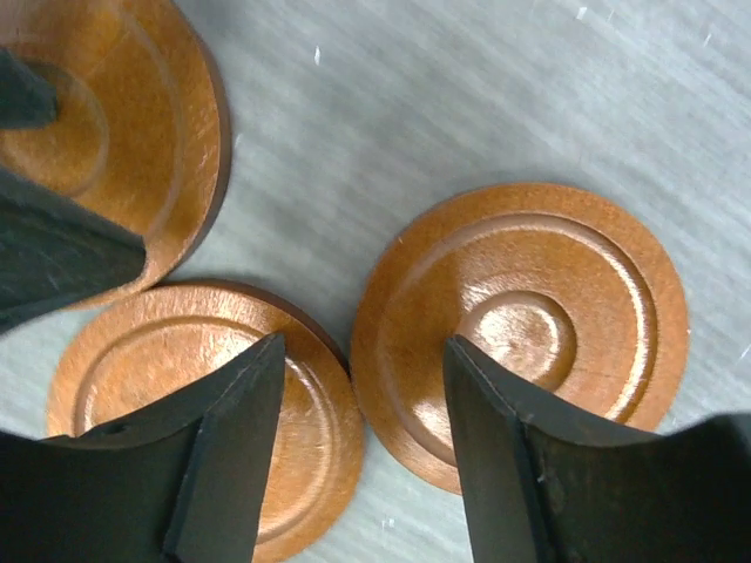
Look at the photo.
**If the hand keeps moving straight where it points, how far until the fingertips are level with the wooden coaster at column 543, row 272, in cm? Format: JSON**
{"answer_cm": 1.3}

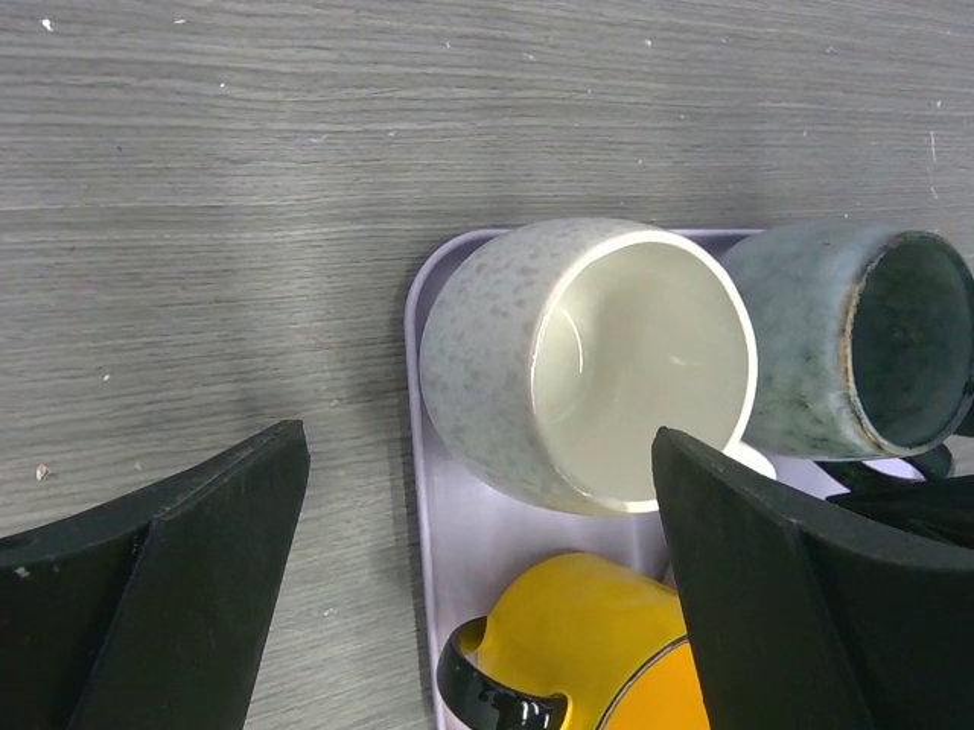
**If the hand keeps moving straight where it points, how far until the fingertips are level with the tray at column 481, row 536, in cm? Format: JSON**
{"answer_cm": 1.8}

